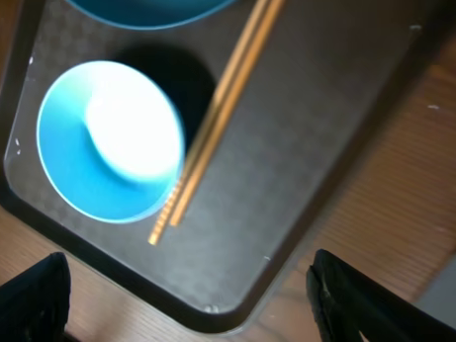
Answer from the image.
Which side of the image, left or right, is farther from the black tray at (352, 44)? left
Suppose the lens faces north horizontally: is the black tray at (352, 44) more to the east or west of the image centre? east
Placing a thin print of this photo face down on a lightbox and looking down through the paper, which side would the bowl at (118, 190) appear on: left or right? right
